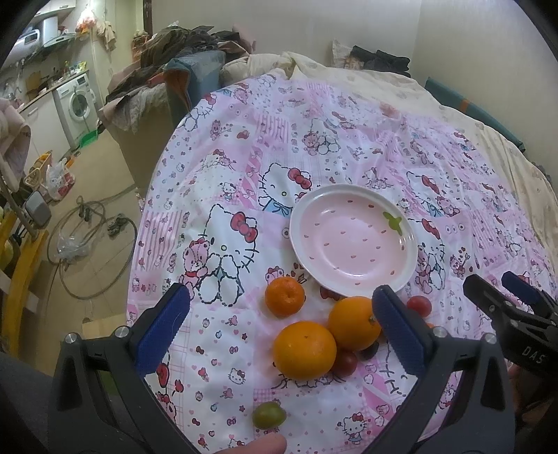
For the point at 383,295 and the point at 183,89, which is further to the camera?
the point at 183,89

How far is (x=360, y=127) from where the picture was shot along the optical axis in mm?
526

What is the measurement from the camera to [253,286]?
244mm

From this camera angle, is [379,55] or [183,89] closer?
[183,89]

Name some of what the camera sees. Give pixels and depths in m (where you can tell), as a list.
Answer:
- plate (303,213): 0.320 m
- green grape (269,415)
- red tomato (419,305): 0.221 m
- small mandarin (284,297): 0.219 m

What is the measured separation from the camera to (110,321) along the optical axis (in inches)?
23.83

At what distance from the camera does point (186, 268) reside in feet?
0.794

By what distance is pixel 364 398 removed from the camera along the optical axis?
158mm

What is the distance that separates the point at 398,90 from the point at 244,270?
1304 mm

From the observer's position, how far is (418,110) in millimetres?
807

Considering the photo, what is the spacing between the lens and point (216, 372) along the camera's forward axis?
17.1 centimetres

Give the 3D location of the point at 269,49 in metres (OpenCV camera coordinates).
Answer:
(-0.071, -1.190, 1.104)

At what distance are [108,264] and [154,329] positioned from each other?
102.2cm

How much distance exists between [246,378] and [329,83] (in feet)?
2.997

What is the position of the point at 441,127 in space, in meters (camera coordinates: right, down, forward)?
(0.712, -0.426, 0.681)

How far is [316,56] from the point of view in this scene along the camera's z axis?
120.8 cm

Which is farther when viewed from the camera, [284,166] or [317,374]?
[284,166]

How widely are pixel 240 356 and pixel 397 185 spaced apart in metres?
0.411
